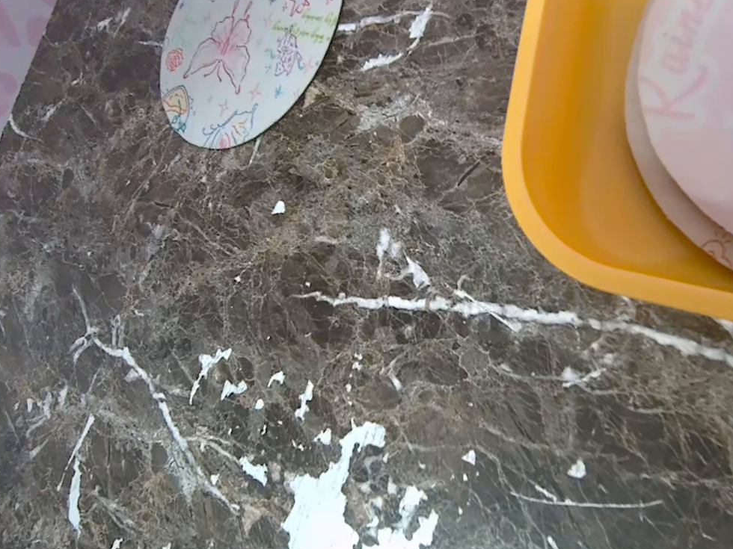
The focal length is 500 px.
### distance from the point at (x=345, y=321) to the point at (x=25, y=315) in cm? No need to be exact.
31 centimeters

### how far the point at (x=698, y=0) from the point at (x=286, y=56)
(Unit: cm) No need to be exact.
26 centimeters

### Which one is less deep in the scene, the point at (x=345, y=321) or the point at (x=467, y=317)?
the point at (x=467, y=317)

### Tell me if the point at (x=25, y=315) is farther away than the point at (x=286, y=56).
yes

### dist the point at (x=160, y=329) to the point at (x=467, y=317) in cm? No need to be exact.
23 centimeters

